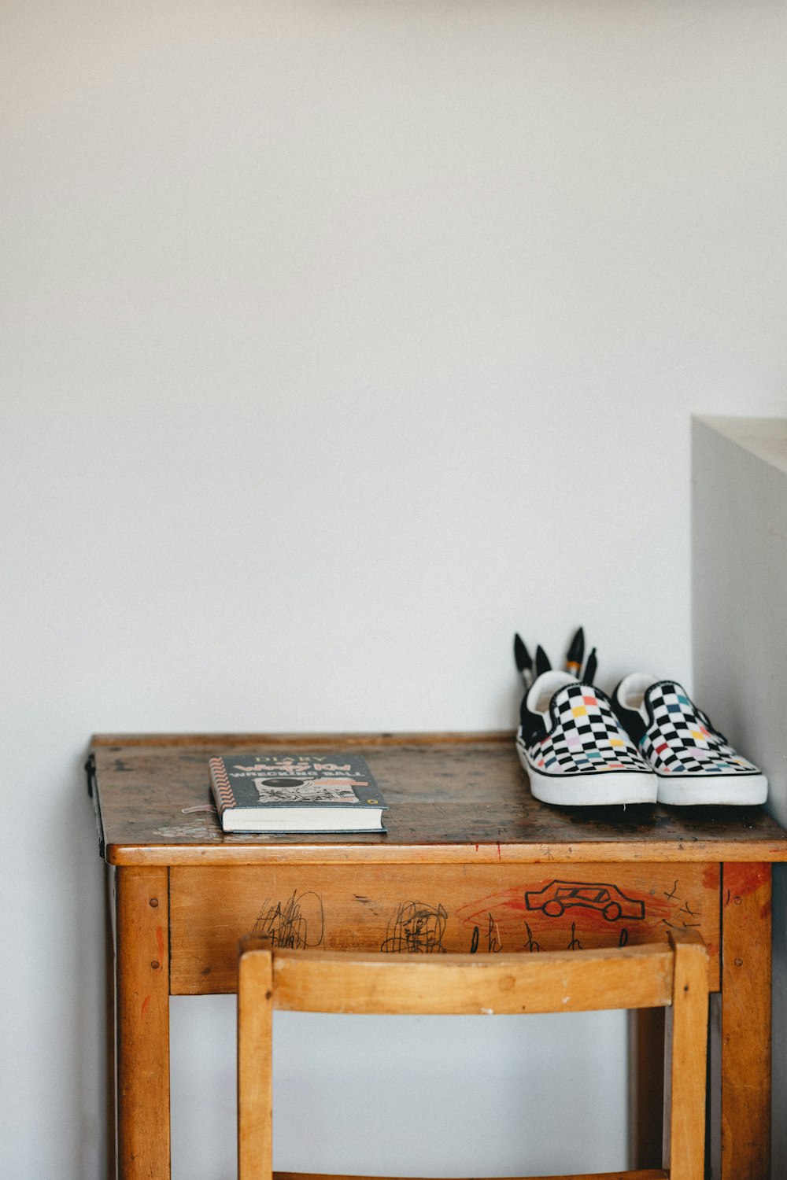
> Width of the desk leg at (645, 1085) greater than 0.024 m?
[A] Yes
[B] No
A
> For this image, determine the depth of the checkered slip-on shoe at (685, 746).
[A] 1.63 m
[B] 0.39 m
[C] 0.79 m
A
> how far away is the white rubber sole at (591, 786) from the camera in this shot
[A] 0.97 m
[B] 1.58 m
B
